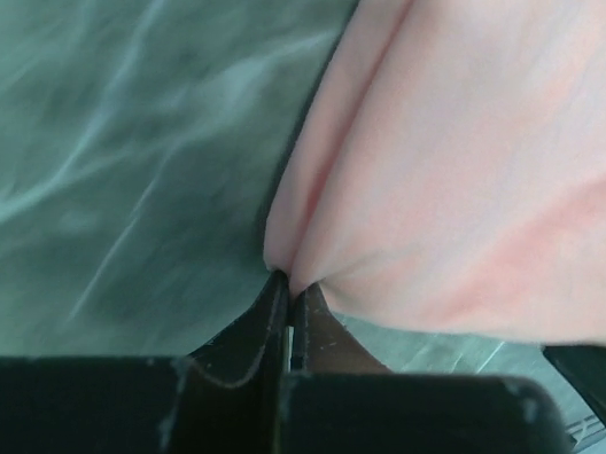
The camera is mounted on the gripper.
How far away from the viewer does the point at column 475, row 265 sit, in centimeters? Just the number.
17.9
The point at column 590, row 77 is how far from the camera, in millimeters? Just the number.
176
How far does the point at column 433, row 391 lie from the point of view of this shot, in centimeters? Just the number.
3.2
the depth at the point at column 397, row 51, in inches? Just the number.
5.1
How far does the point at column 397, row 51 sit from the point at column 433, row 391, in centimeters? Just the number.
11.8
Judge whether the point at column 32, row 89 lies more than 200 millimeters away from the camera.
no
